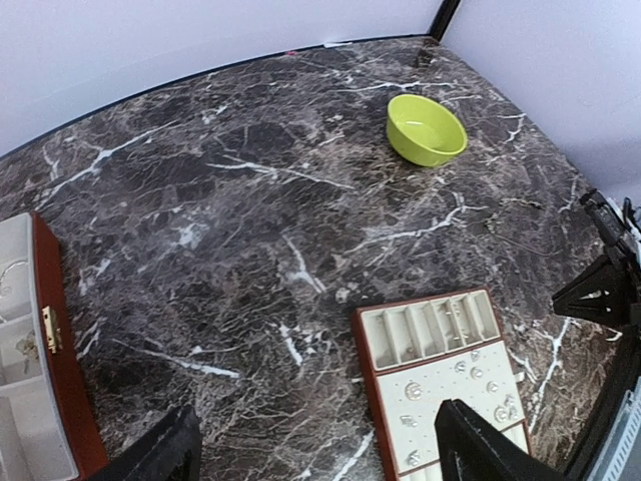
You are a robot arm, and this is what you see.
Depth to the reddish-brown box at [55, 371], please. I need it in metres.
0.190 meters
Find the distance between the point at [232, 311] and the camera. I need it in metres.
0.297 meters
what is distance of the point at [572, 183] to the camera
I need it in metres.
0.527 meters
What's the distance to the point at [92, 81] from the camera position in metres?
0.363 meters
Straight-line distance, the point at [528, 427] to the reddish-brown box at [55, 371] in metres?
0.447 meters
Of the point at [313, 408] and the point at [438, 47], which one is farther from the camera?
the point at [438, 47]
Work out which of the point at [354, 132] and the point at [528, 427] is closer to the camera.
the point at [528, 427]
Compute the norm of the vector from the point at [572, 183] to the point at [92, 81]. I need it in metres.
0.822 meters
